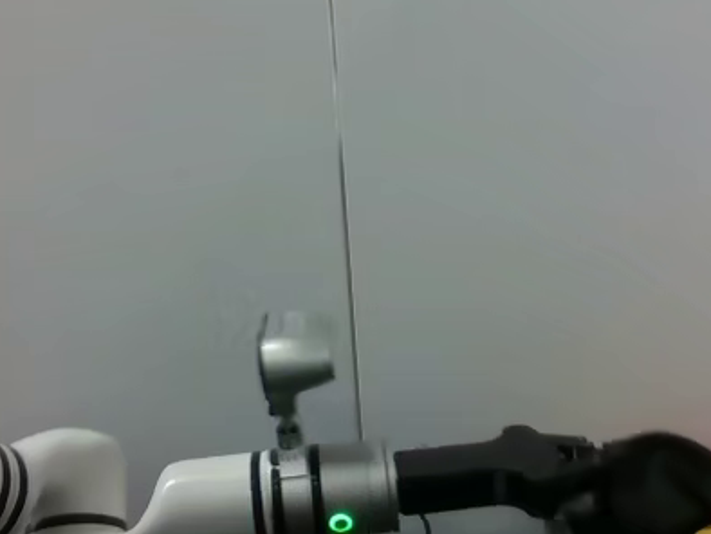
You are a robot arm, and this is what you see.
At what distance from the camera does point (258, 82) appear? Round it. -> 75 centimeters
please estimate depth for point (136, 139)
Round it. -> 73 centimeters
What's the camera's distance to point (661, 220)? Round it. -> 80 centimeters
